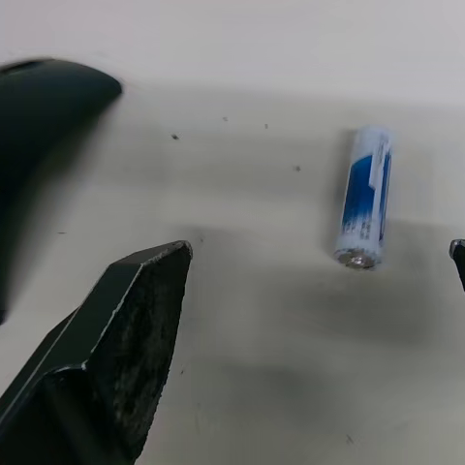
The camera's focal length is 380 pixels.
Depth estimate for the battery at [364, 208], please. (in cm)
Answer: 10.7 cm
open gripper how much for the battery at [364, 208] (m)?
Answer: 0.012 m
